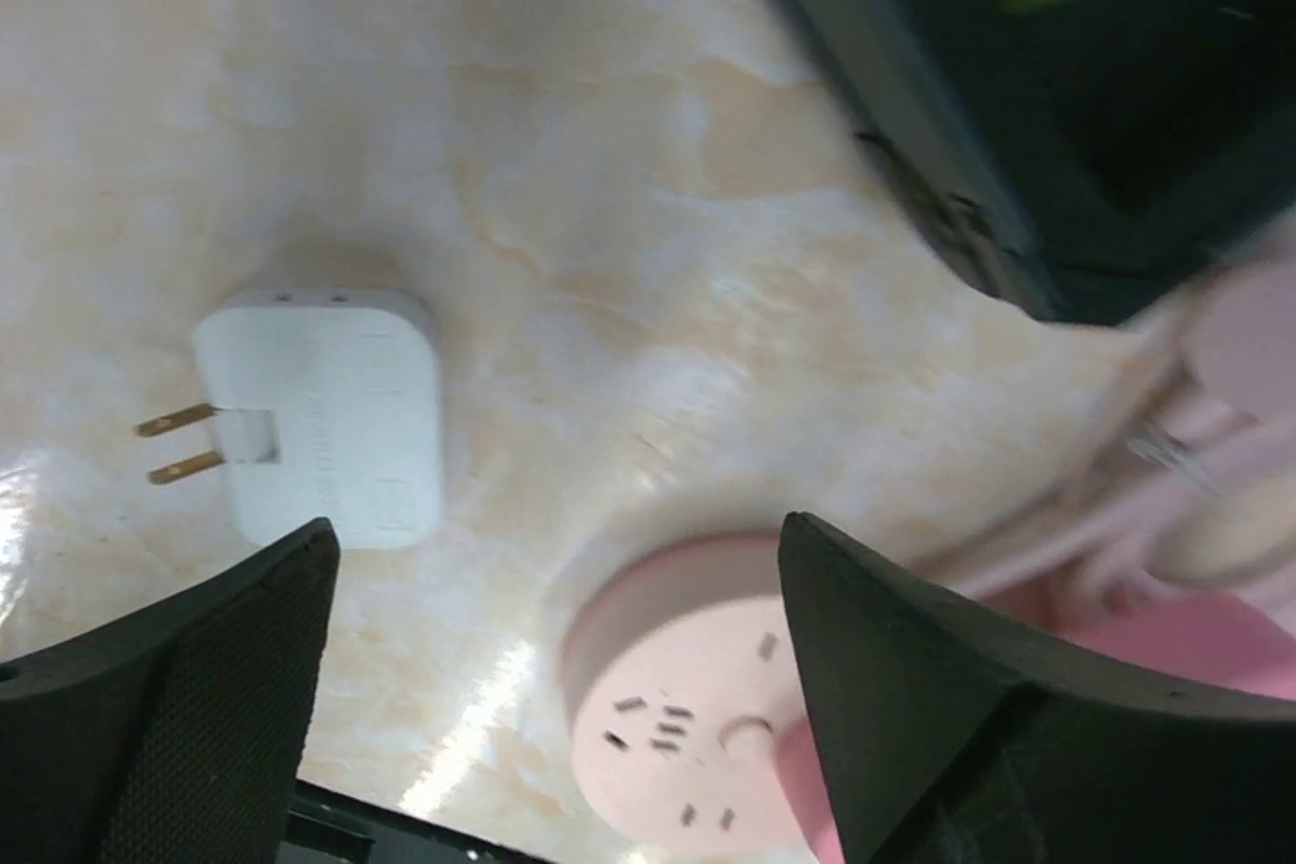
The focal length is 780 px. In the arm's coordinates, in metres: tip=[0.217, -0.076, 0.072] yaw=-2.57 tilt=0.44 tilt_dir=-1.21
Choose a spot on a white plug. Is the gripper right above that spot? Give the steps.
White plug: at (321, 440)
Going straight down, the gripper lands at: (541, 410)
Error right in the image ≈ -0.054 m
Error up in the image ≈ 0.001 m
Image right, in the arm's axes = (cos(yaw), sin(yaw)) = (cos(-2.57), sin(-2.57)) = (-0.841, -0.541)
Image up, in the arm's axes = (-sin(yaw), cos(yaw)) = (0.541, -0.841)
Move = error right × image right + error up × image up = -0.054 × (-0.841, -0.541) + 0.001 × (0.541, -0.841) = (0.046, 0.028) m
Goal = tip + move = (0.217, -0.076) + (0.046, 0.028) = (0.263, -0.048) m
Length of the move = √(0.046² + 0.028²) = 0.054 m
Lined up (within 0.02 m)? 0.054 ≥ 0.02, so no
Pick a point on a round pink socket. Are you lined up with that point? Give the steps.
Round pink socket: at (688, 695)
Going straight down, the gripper lands at: (541, 410)
Error right in the image ≈ 0.036 m
Error up in the image ≈ -0.073 m
Image right, in the arm's axes = (cos(yaw), sin(yaw)) = (cos(-2.57), sin(-2.57)) = (-0.841, -0.541)
Image up, in the arm's axes = (-sin(yaw), cos(yaw)) = (0.541, -0.841)
Move = error right × image right + error up × image up = 0.036 × (-0.841, -0.541) + (-0.073) × (0.541, -0.841) = (-0.070, 0.042) m
Goal = tip + move = (0.217, -0.076) + (-0.070, 0.042) = (0.147, -0.034) m
Length of the move = √((-0.070)² + 0.042²) = 0.082 m
Lined up (within 0.02 m)? 0.082 ≥ 0.02, so no
